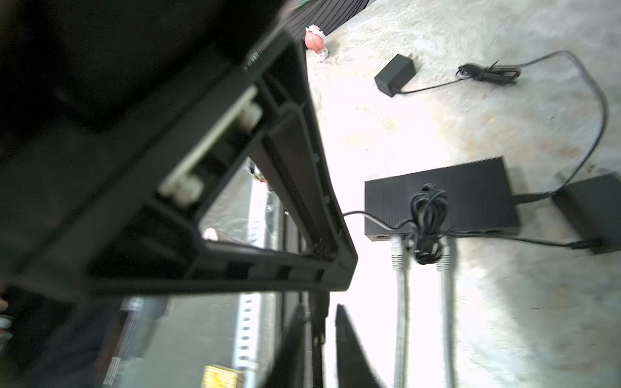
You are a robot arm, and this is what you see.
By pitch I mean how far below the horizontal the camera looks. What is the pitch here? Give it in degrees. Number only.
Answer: 48
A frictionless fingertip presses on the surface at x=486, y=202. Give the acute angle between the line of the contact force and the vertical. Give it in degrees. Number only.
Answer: 1
